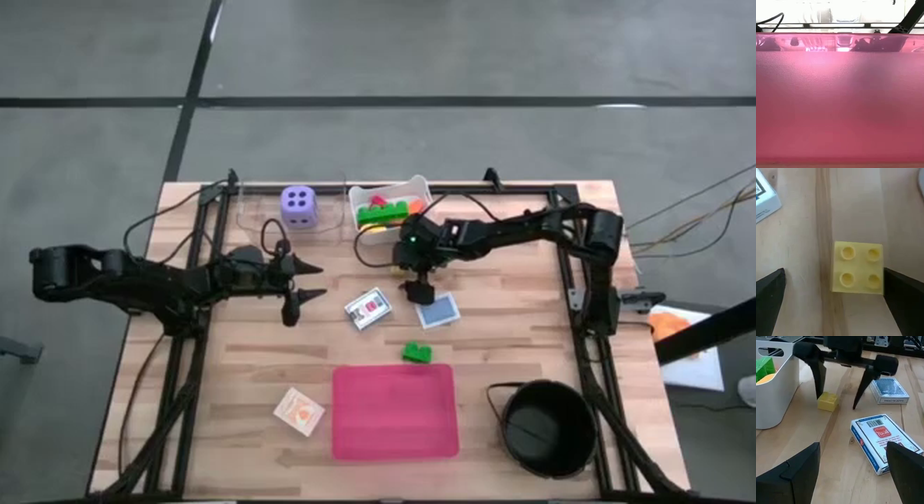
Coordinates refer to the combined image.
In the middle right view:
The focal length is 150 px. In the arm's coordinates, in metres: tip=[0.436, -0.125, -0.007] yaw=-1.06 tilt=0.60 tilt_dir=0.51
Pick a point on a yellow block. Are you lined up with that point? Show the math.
Yellow block: pixel (857, 267)
Spot straight below the gripper: (836, 277)
Gap right in the image ~ 0.011 m
Gap up in the image ~ 0.004 m
Image right, in the arm's axes = (cos(yaw), sin(yaw)) = (cos(-1.06), sin(-1.06)) = (0.489, -0.872)
Image up, in the arm's axes = (-sin(yaw), cos(yaw)) = (0.872, 0.489)
Move = gap right * image right + gap up * image up = 0.011 * (0.489, -0.872) + 0.004 * (0.872, 0.489) = (0.009, -0.008) m
Goal = tip + move = (0.436, -0.125) + (0.009, -0.008) = (0.445, -0.133) m
Length of the move = sqrt(0.009**2 + (-0.008)**2) = 0.012 m
Lined up (within 0.02 m)? 0.012 < 0.02, so yes
